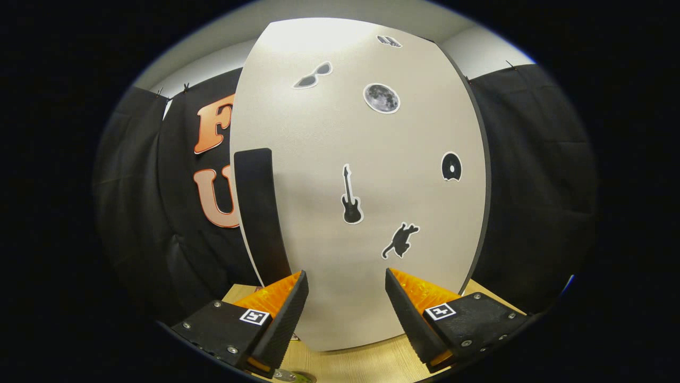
Operator: What's the camera depth reading for pixel <220, 209>?
Robot: 23.8 inches
Operator: Camera distance of pixel <229, 203>?
Robot: 24.3 inches
Operator: Which of pixel <409, 289> or pixel <229, 246> is the shorter distance from the camera?
Robot: Pixel <409, 289>
Operator: How much farther away does pixel <207, 227> sit than pixel <272, 293>?
Robot: 19.0 inches
Operator: How far is pixel <221, 284> from where the picture was taken?
Robot: 20.6 inches
